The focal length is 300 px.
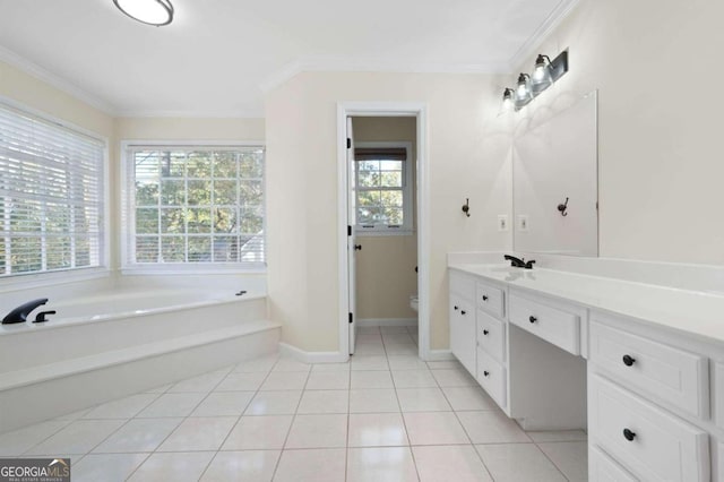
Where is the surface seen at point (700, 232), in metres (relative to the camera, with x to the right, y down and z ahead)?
(1.27, -0.03, 1.11)

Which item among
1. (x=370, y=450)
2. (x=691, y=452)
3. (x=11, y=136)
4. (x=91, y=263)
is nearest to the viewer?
(x=691, y=452)

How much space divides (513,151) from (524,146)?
0.51ft

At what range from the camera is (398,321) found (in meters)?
3.38

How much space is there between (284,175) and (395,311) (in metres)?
1.93

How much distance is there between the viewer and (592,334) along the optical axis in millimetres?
978

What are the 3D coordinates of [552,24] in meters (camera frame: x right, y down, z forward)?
(1.23, -1.40, 1.91)

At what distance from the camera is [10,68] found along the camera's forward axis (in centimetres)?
223

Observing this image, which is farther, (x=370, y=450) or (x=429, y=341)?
(x=429, y=341)

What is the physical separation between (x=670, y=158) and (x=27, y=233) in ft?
13.8

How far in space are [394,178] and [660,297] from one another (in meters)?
2.63

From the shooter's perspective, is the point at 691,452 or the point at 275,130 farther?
the point at 275,130

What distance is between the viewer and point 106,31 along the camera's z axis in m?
1.99

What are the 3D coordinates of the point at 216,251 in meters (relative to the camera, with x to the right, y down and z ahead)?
(-1.61, 0.12, 3.27)

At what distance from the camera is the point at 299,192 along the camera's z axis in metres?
2.39

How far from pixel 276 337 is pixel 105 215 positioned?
7.50 feet

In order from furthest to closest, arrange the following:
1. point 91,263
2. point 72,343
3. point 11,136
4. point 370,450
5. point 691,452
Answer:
point 91,263 → point 11,136 → point 72,343 → point 370,450 → point 691,452

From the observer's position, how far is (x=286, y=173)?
97.0 inches

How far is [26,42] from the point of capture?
2084 mm

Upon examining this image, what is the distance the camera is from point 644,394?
0.80 m

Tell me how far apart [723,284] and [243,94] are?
3410 millimetres

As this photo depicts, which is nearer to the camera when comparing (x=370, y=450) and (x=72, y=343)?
(x=370, y=450)

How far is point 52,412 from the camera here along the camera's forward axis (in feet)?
5.47
